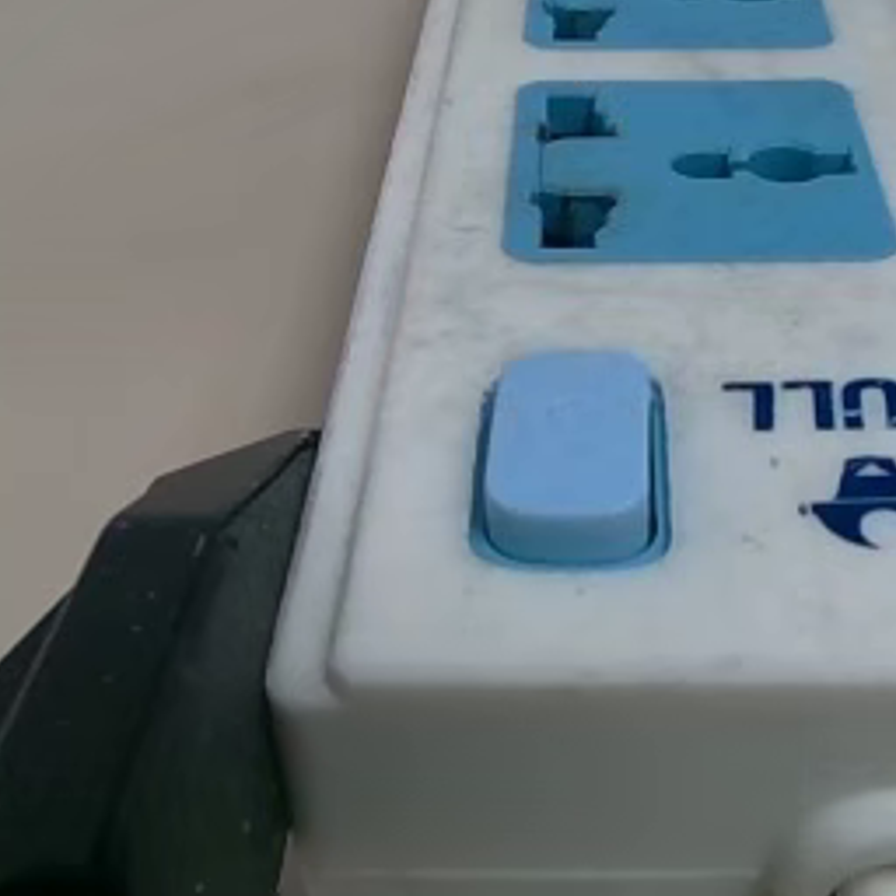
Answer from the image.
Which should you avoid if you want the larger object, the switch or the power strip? the switch
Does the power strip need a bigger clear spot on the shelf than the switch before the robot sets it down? yes
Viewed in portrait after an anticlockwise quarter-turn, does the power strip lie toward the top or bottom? top
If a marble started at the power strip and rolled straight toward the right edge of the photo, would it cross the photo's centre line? no
